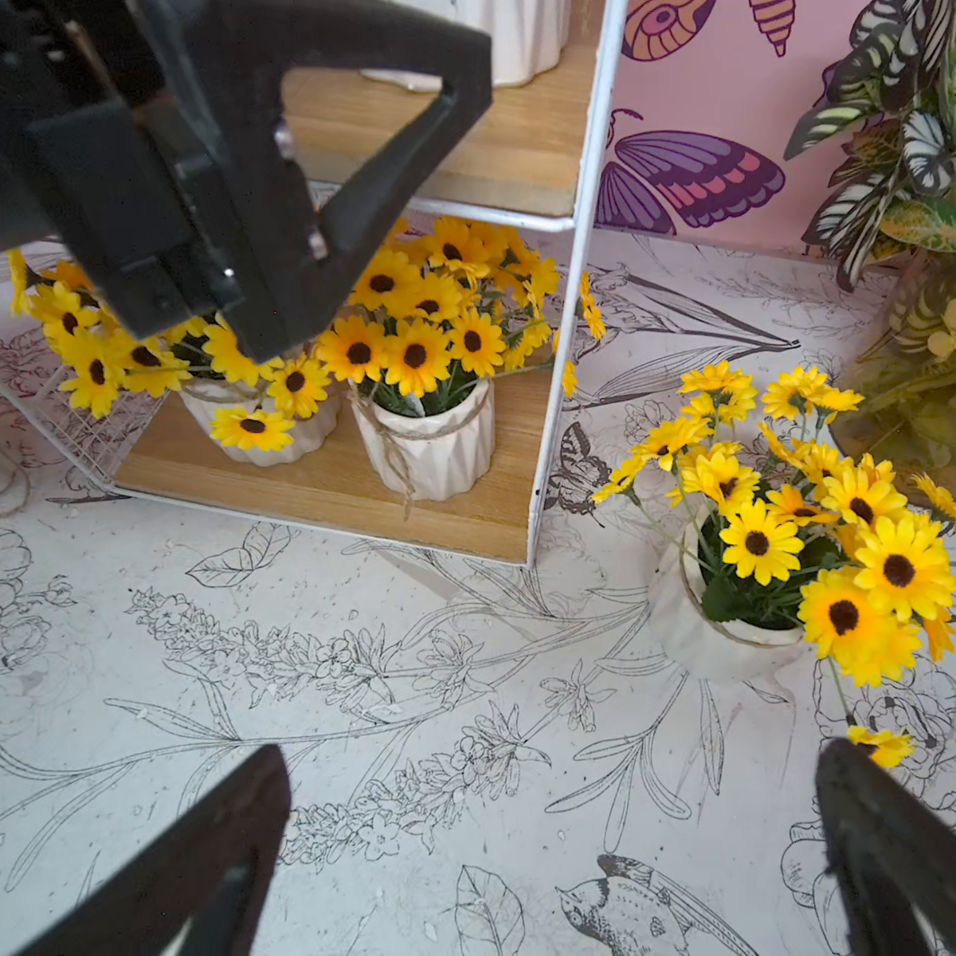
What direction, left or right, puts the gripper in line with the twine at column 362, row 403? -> Left
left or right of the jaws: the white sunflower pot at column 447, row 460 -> Left
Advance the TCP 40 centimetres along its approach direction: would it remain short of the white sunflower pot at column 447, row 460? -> No
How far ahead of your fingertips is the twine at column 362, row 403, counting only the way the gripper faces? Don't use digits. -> Twenty-three centimetres
